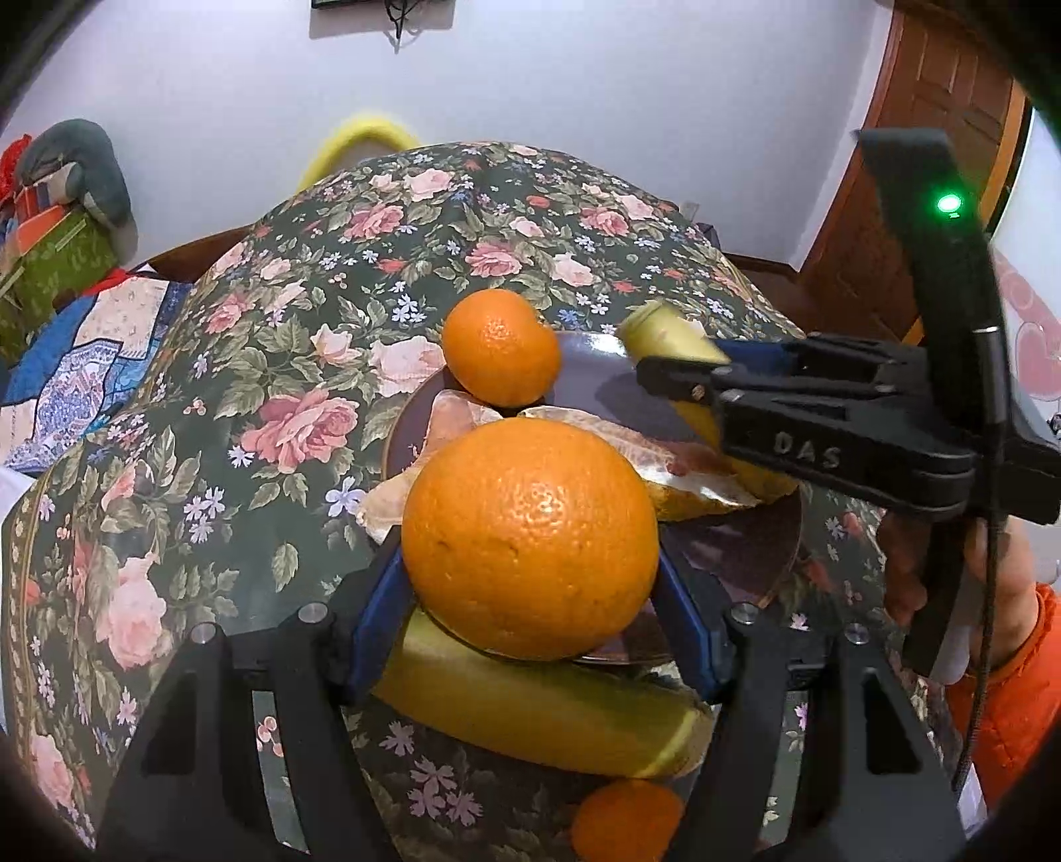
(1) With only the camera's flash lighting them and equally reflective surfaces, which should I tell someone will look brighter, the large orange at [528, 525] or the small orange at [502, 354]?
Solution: the large orange
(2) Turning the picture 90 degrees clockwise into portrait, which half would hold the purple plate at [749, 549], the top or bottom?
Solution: bottom
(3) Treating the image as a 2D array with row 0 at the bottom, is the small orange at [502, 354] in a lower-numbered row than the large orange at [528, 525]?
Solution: no
